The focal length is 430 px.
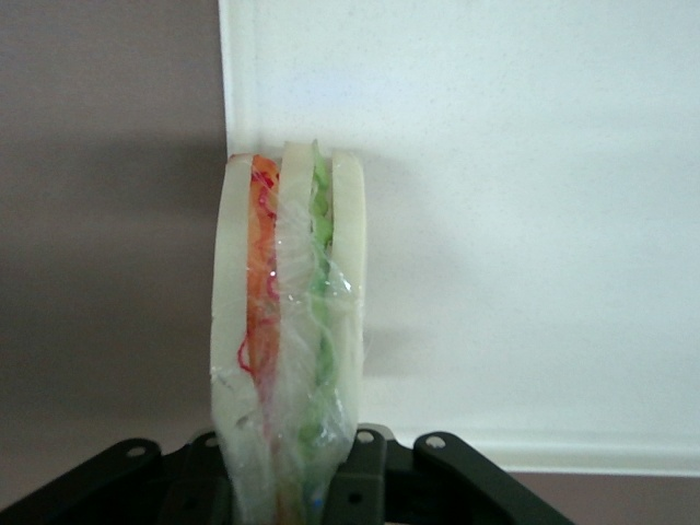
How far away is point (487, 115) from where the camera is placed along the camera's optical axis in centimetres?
18.7

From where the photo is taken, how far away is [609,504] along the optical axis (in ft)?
0.870

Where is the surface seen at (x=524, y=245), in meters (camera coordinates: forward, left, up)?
(0.208, -0.084, 0.011)

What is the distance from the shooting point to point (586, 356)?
229 mm

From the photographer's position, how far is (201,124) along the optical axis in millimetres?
184

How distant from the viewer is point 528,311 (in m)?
0.220

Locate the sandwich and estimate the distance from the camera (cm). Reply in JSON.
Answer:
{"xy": [288, 339], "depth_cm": 11.3}

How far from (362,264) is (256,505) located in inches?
2.72

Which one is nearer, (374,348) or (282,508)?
(282,508)

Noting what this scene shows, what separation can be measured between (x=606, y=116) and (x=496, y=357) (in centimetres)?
12.8

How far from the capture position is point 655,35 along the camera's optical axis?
0.576 ft

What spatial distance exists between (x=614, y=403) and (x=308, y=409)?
0.211m

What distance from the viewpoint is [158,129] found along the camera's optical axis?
185 mm

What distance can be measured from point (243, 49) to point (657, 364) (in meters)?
0.264

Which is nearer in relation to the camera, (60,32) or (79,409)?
(60,32)

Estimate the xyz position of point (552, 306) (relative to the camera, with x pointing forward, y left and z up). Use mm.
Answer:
(220, -104, -20)

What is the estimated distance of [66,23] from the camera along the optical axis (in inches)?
6.73

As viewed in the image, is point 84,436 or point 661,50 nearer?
point 661,50
